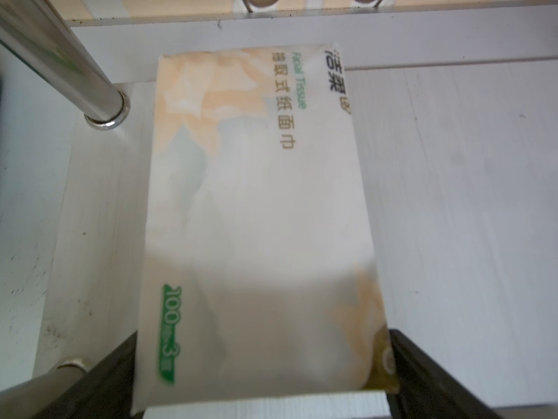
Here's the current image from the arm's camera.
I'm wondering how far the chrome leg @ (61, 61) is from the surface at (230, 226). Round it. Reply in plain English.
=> The actual distance between the surface at (230, 226) and the chrome leg @ (61, 61) is close to 13 cm.
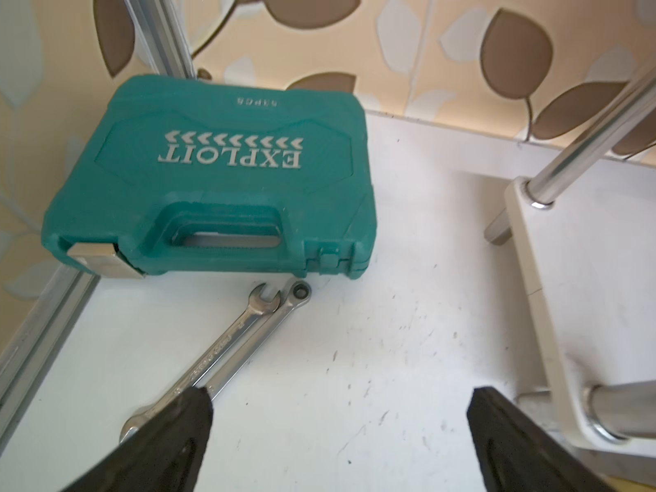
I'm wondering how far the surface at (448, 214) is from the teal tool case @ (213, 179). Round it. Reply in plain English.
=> The actual distance between the teal tool case @ (213, 179) and the surface at (448, 214) is close to 24 cm.
